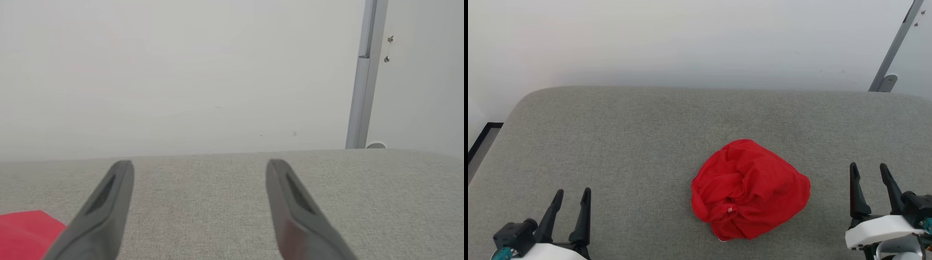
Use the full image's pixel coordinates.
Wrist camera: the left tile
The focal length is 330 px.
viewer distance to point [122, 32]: 54.8 centimeters
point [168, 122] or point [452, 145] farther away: Point [452, 145]
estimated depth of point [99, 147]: 63.4 centimeters
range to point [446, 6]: 64.4 centimeters
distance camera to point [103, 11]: 52.9 centimeters
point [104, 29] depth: 54.2 centimeters
